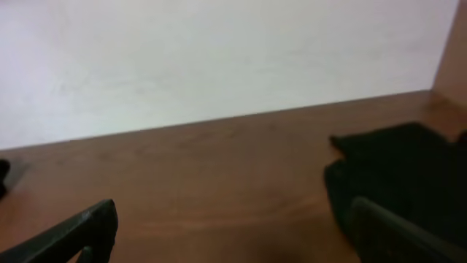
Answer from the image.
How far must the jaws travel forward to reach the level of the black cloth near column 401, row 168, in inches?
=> 11.2
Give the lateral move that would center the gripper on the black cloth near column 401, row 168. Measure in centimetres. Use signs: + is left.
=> -30.2
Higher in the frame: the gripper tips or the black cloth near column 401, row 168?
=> the black cloth near column 401, row 168
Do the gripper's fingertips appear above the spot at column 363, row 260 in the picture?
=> yes
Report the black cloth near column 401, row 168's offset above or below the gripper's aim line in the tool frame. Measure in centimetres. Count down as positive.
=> 16.4
